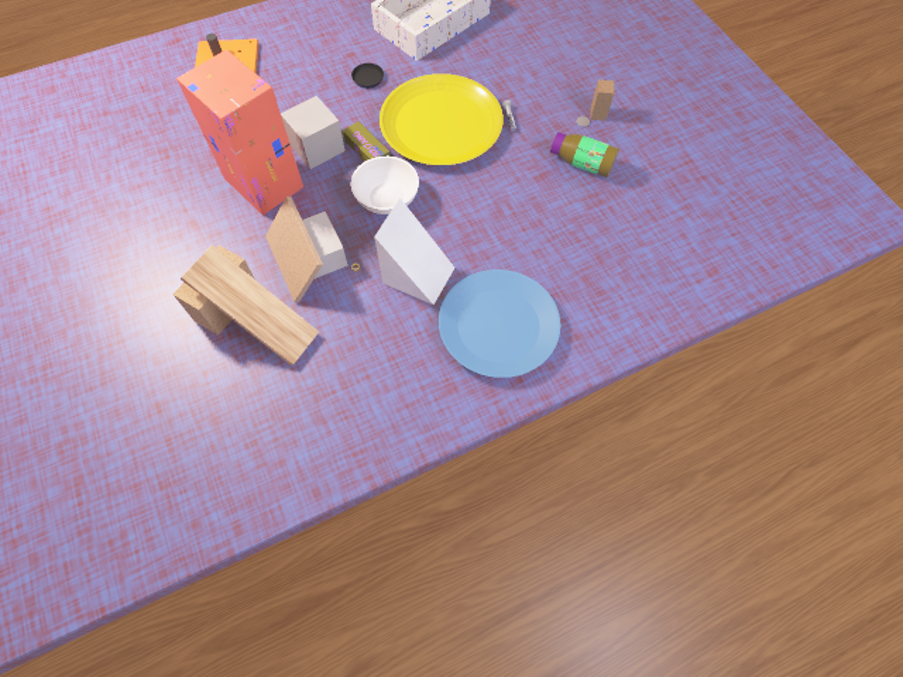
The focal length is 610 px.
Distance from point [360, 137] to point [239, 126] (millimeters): 207
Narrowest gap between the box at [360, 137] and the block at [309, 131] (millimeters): 9
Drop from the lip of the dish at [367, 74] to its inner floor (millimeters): 6
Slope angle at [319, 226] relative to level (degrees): 0
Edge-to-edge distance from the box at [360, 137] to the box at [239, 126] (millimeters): 94
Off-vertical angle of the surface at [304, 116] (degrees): 90
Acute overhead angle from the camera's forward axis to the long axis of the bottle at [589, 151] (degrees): 65
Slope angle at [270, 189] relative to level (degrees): 90
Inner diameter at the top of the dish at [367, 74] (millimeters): 48
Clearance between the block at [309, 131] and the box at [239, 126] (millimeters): 27
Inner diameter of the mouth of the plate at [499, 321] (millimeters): 148
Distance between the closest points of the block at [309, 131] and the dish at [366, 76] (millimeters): 93
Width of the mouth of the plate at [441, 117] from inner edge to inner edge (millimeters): 173
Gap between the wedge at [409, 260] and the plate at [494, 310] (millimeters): 18
